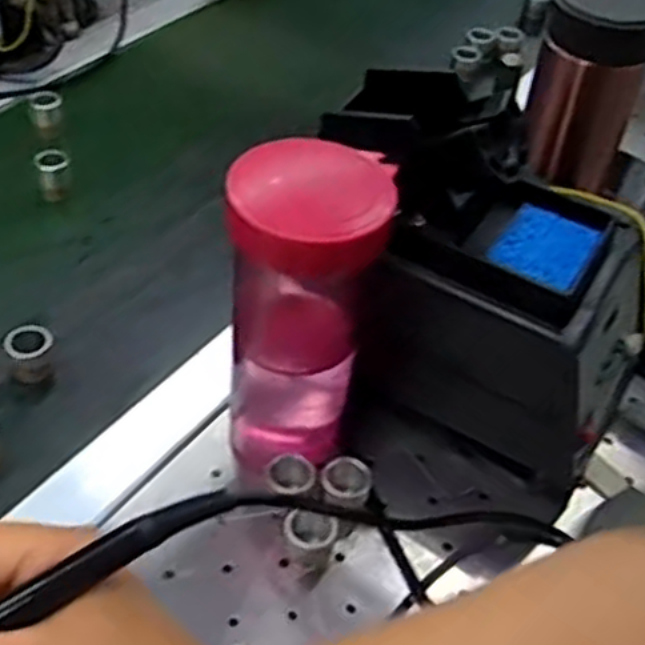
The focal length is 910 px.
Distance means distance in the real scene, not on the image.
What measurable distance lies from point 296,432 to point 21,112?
408 millimetres

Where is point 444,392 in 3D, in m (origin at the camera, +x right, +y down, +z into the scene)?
(0.065, 0.037, 0.492)

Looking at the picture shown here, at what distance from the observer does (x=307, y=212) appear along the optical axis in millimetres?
369

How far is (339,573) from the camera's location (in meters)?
0.447

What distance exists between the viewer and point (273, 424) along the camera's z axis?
47.7cm

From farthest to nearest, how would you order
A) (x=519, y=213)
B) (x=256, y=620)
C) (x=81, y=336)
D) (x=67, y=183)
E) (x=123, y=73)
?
(x=123, y=73) > (x=67, y=183) > (x=81, y=336) > (x=519, y=213) > (x=256, y=620)

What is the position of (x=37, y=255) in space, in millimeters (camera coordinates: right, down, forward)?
(-191, -45, 610)

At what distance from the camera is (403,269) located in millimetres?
459

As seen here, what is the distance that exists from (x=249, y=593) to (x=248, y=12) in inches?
27.26

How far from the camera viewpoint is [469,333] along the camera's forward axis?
45.8cm

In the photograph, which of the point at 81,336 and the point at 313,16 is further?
the point at 313,16

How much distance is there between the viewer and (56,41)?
0.807 meters

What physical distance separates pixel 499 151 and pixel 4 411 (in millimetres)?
299

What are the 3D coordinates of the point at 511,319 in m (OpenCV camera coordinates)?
(0.091, -0.002, 0.442)

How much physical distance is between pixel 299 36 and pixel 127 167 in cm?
29.1

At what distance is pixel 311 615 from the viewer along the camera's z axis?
1.418 feet

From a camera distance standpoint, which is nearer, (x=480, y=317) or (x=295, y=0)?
(x=480, y=317)

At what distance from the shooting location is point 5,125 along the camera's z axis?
733 mm

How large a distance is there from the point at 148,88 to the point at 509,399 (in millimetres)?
424

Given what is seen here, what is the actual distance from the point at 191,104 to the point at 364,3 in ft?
0.994

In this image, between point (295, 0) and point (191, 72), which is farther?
point (295, 0)

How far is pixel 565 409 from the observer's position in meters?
0.454

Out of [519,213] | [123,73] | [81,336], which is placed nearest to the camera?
[519,213]
